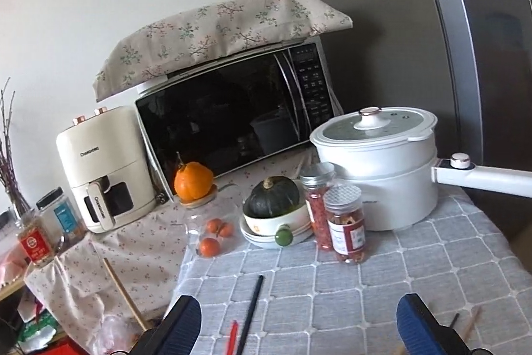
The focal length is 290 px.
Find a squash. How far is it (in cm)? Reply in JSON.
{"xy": [275, 197], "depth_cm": 54.2}
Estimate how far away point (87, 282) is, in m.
0.61
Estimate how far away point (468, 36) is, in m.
0.42
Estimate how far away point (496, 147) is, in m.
0.55
